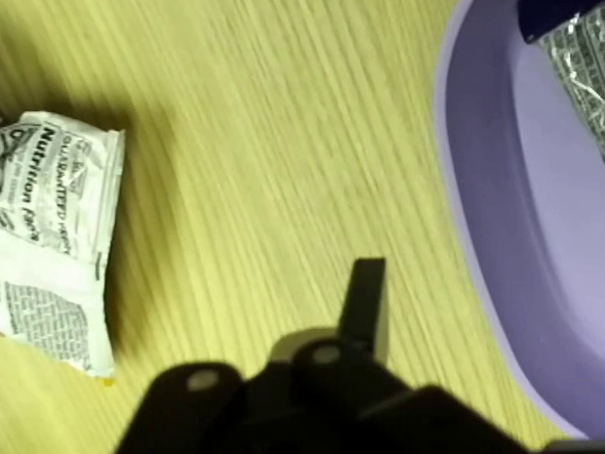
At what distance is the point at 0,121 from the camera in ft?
0.982

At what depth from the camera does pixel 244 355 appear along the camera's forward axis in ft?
0.997

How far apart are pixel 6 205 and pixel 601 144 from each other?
0.210 m

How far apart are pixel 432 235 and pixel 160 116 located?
10.9cm

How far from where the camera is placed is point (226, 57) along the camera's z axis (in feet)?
0.833

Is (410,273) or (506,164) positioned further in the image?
(410,273)

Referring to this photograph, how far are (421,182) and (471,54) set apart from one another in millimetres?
53

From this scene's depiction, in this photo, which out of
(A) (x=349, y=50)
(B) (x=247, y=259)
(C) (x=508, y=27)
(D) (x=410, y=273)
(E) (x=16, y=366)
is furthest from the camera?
(E) (x=16, y=366)

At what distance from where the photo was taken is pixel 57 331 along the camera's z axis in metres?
0.317

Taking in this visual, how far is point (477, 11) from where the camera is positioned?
196 mm

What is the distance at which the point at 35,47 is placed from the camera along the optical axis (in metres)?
0.285

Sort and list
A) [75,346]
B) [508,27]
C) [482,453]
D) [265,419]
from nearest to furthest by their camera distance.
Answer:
1. [482,453]
2. [265,419]
3. [508,27]
4. [75,346]

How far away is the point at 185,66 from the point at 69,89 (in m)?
0.052

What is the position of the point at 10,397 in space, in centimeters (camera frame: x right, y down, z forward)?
(-13.4, 8.0, 36.9)

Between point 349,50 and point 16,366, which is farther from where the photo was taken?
point 16,366

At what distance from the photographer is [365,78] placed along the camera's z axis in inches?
9.31

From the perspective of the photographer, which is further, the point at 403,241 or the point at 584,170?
the point at 403,241

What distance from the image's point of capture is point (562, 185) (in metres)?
0.220

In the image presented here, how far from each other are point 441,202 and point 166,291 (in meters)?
0.125

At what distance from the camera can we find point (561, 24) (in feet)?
0.629

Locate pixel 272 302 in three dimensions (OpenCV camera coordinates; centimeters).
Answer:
(-1.1, 2.9, 28.7)

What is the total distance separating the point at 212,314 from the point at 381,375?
0.197m

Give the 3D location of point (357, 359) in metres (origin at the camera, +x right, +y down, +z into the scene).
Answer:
(0.009, 0.022, 0.118)
